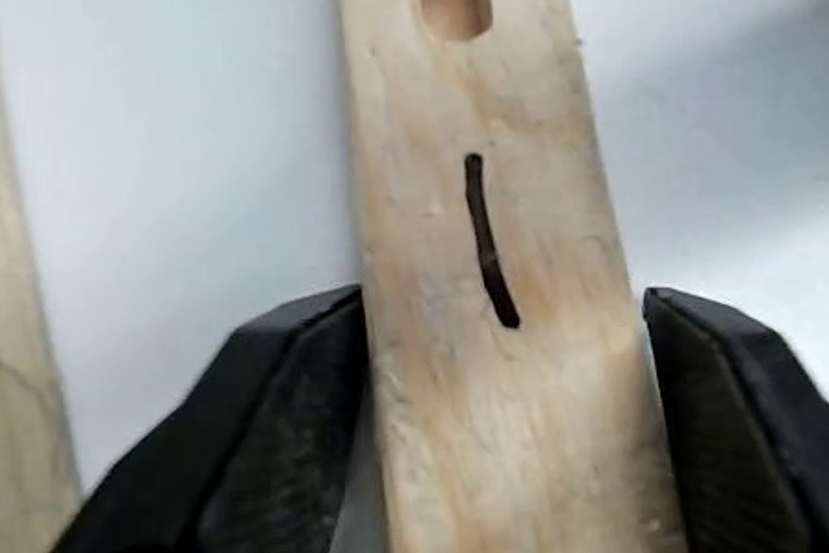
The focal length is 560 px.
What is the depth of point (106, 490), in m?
0.057
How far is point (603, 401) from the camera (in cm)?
8.0
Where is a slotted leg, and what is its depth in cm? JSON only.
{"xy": [479, 223], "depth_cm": 8.7}
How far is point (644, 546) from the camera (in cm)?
7.5
